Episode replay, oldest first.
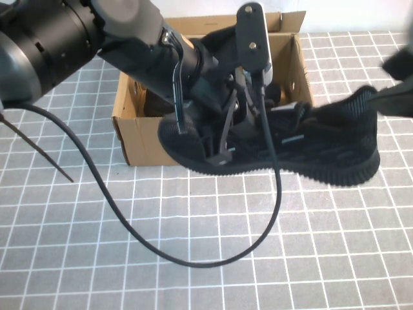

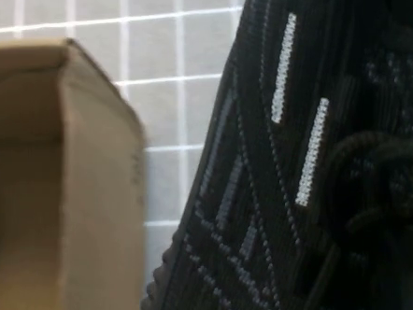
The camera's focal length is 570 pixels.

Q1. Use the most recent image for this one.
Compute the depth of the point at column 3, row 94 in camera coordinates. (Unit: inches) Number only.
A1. 11.6

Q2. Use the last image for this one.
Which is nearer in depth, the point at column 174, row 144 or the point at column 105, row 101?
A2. point at column 105, row 101

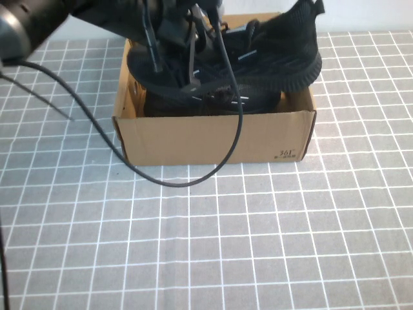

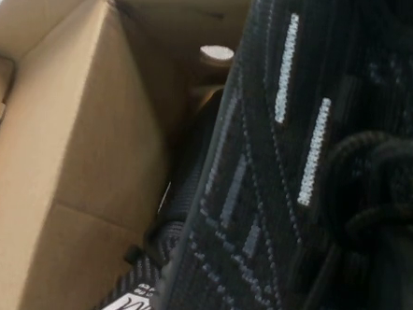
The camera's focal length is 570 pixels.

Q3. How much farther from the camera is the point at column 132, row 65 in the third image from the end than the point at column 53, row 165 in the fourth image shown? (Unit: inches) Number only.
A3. 2.9

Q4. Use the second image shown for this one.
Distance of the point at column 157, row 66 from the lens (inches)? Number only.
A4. 15.1

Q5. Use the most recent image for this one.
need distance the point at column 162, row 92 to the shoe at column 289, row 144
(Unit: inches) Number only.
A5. 10.6

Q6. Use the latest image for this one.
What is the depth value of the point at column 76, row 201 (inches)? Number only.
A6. 12.5

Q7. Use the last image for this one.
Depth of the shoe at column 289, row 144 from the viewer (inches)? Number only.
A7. 5.1

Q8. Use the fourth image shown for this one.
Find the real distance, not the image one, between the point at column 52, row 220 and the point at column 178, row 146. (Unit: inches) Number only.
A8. 4.9

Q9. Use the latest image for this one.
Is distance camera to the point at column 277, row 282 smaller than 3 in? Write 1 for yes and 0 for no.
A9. 0

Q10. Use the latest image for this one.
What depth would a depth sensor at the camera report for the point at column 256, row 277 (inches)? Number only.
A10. 5.0

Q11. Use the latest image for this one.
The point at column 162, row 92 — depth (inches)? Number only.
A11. 15.3

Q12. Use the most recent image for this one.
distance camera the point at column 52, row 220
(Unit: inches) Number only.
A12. 12.0

